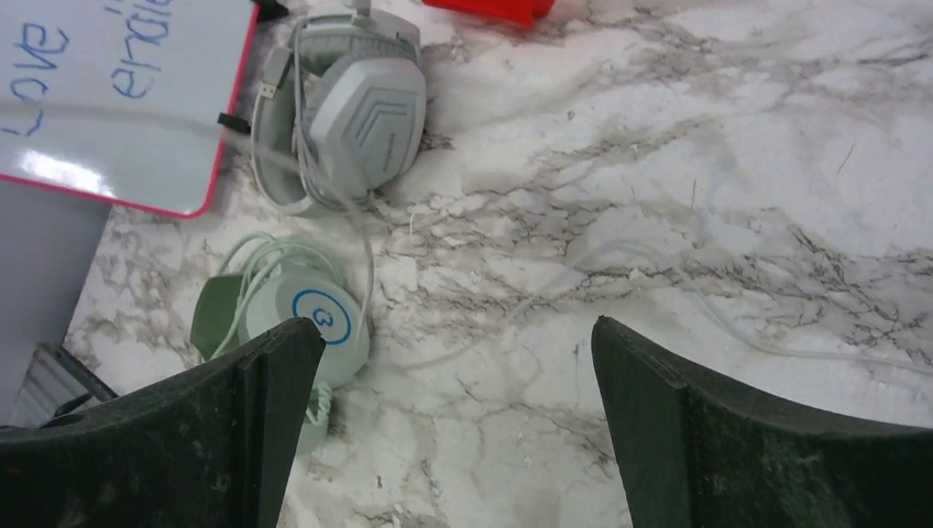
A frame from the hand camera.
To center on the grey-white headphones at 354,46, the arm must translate left.
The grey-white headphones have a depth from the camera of 37.1 centimetres.
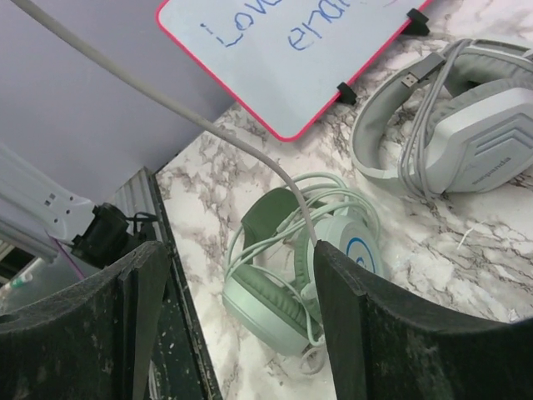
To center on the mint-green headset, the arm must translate right.
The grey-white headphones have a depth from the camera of 29.8 centimetres.
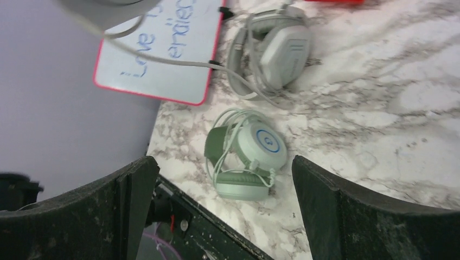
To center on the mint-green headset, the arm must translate right.
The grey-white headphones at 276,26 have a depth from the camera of 40.9 centimetres.
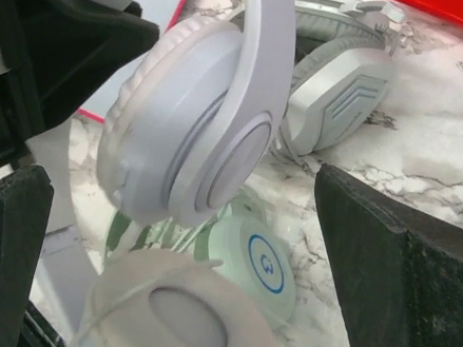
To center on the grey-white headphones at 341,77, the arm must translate right.
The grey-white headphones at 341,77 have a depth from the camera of 37.5 centimetres.
